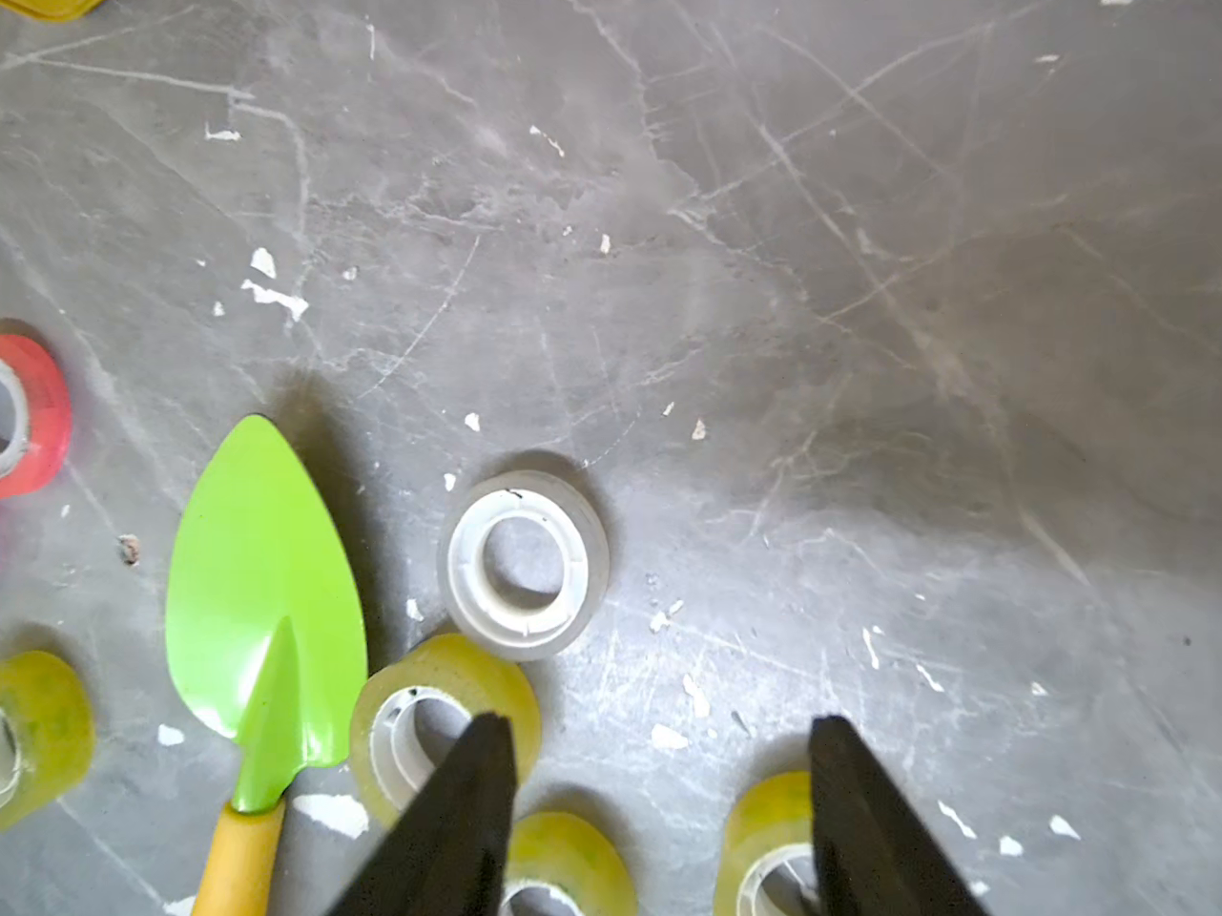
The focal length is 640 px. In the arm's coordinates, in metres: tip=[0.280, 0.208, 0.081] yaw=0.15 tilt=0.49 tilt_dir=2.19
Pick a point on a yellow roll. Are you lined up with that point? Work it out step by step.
Yellow roll: at (8, 750)
Where the gripper would land: (718, 579)
Gap right in the image ≈ -0.240 m
Gap up in the image ≈ -0.072 m
Image right, in the arm's axes = (cos(yaw), sin(yaw)) = (cos(0.15), sin(0.15)) = (0.989, 0.149)
Image up, in the arm's axes = (-sin(yaw), cos(yaw)) = (-0.149, 0.989)
Move = gap right × image right + gap up × image up = -0.240 × (0.989, 0.149) + (-0.072) × (-0.149, 0.989) = (-0.227, -0.107) m
New position = tip + move = (0.280, 0.208) + (-0.227, -0.107) = (0.053, 0.101) m
Distance to move = √((-0.227)² + (-0.107)²) = 0.251 m
Lined up (within 0.02 m)? 0.251 ≥ 0.02, so no
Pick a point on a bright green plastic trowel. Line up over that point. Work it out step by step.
Bright green plastic trowel: at (261, 614)
Where the gripper would land: (718, 579)
Gap right in the image ≈ -0.141 m
Gap up in the image ≈ -0.020 m
Image right, in the arm's axes = (cos(yaw), sin(yaw)) = (cos(0.15), sin(0.15)) = (0.989, 0.149)
Image up, in the arm's axes = (-sin(yaw), cos(yaw)) = (-0.149, 0.989)
Move = gap right × image right + gap up × image up = -0.141 × (0.989, 0.149) + (-0.020) × (-0.149, 0.989) = (-0.136, -0.041) m
New position = tip + move = (0.280, 0.208) + (-0.136, -0.041) = (0.144, 0.167) m
Distance to move = √((-0.136)² + (-0.041)²) = 0.142 m
Already lined up (within 0.02 m)? 0.142 ≥ 0.02, so no
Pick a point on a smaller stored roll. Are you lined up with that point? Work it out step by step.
Smaller stored roll: at (1, 381)
Where the gripper would land: (718, 579)
Gap right in the image ≈ -0.248 m
Gap up in the image ≈ 0.046 m
Image right, in the arm's axes = (cos(yaw), sin(yaw)) = (cos(0.15), sin(0.15)) = (0.989, 0.149)
Image up, in the arm's axes = (-sin(yaw), cos(yaw)) = (-0.149, 0.989)
Move = gap right × image right + gap up × image up = -0.248 × (0.989, 0.149) + 0.046 × (-0.149, 0.989) = (-0.252, 0.009) m
New position = tip + move = (0.280, 0.208) + (-0.252, 0.009) = (0.028, 0.217) m
Distance to move = √((-0.252)² + 0.009²) = 0.252 m
Lined up (within 0.02 m)? 0.252 ≥ 0.02, so no
